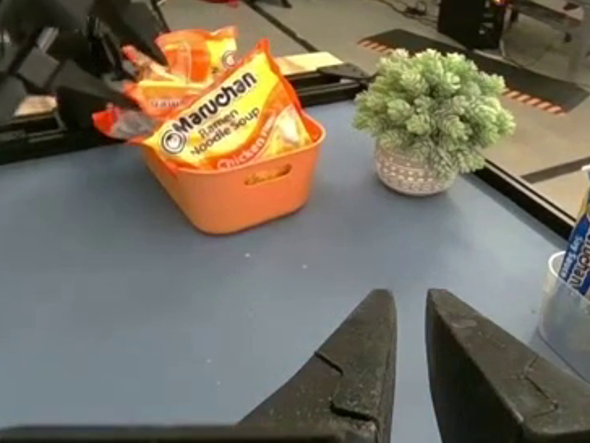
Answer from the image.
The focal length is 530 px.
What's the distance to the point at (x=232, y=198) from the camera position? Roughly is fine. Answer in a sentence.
The point at (x=232, y=198) sits about 468 mm away.
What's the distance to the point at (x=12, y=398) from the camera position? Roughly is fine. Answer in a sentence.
The point at (x=12, y=398) sits about 364 mm away.
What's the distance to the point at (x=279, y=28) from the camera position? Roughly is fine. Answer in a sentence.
The point at (x=279, y=28) sits about 3631 mm away.
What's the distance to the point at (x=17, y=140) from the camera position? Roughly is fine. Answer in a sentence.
The point at (x=17, y=140) sits about 597 mm away.
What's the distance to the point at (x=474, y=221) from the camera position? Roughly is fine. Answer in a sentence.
The point at (x=474, y=221) sits about 521 mm away.
